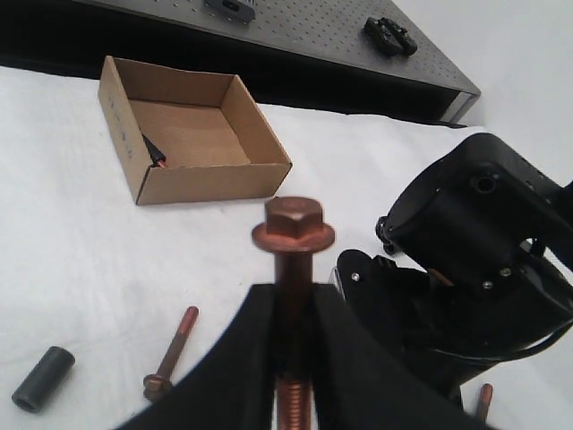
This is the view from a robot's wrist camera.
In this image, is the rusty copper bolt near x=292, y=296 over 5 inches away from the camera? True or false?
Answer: False.
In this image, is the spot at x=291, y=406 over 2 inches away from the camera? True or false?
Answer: True.
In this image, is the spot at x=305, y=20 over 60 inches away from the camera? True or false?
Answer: False.
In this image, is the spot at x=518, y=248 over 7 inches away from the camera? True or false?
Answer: True.
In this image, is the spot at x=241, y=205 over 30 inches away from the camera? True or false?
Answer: False.
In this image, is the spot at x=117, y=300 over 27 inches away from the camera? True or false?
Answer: False.
